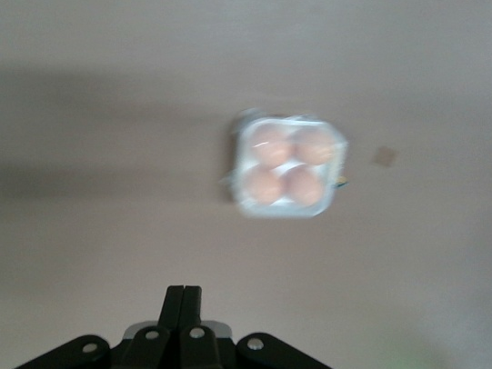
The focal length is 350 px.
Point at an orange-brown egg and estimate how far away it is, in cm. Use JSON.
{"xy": [306, 189], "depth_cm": 37.5}
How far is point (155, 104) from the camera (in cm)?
36.9
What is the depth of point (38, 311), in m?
0.435
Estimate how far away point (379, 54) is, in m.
0.391
